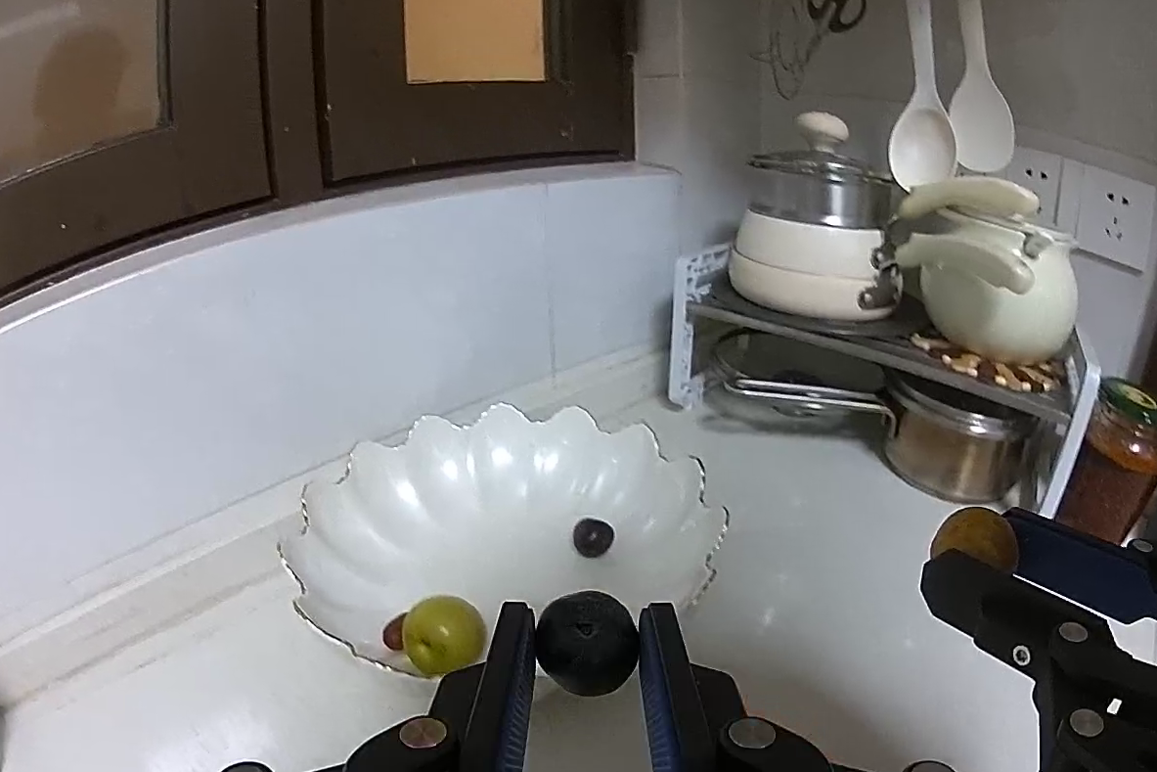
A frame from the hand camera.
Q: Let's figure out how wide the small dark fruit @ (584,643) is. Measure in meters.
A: 0.022 meters
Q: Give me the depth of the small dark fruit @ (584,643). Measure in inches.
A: 4.5 inches
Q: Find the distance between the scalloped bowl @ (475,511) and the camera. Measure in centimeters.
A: 47.3 centimeters
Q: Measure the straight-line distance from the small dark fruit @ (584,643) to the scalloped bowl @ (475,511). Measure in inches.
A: 14.5 inches
